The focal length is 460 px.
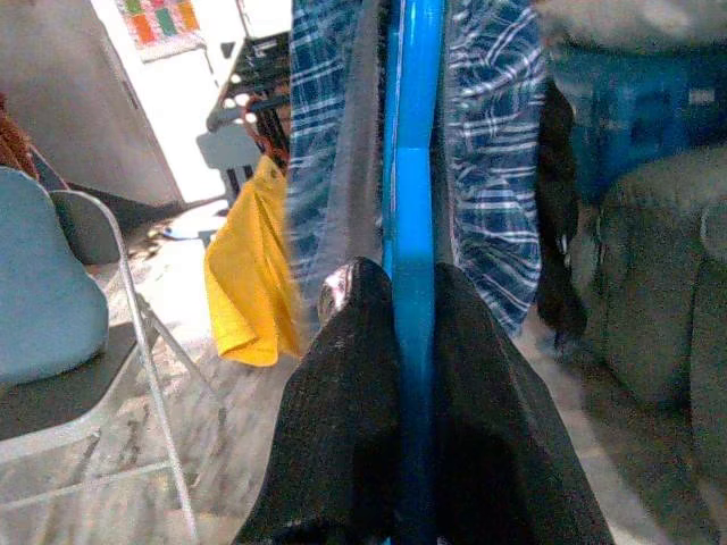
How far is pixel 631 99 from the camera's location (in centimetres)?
80.2

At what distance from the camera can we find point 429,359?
0.070 metres

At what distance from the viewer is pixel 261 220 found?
0.651m

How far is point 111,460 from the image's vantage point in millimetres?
1140

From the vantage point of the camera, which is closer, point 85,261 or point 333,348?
point 333,348

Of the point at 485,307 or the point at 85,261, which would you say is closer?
the point at 485,307

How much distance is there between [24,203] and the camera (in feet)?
2.930

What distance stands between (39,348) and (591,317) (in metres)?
1.112

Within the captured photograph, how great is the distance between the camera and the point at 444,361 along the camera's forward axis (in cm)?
6.7

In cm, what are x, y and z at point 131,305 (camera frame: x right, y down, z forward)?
(-47.5, 8.6, 92.6)

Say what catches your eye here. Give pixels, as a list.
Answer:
- blue hanger (411, 137)

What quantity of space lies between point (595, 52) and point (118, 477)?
1.437m

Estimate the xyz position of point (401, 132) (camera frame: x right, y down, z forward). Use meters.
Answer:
(0.007, -0.026, 0.091)

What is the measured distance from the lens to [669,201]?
705 mm

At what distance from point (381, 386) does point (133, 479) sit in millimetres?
1257

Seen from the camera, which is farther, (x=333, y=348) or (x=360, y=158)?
(x=360, y=158)

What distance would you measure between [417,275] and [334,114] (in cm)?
7.4

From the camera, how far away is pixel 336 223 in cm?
13.4
